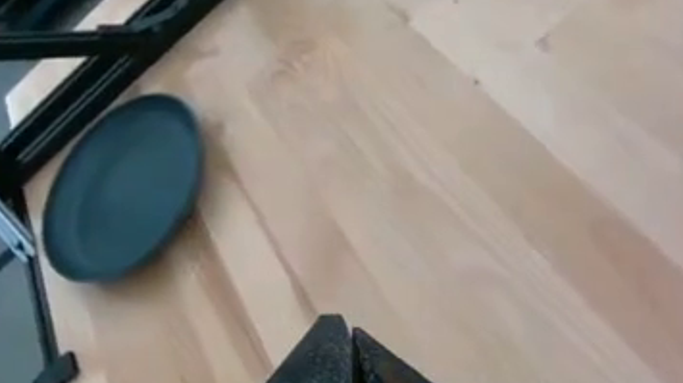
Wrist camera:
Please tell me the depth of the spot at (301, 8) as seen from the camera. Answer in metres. 0.590
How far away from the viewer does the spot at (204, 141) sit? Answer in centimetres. 56.9
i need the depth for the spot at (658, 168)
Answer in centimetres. 37.7
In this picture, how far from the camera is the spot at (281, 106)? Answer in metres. 0.543
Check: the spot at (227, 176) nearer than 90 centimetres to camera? yes
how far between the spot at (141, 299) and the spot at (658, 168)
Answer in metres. 0.393
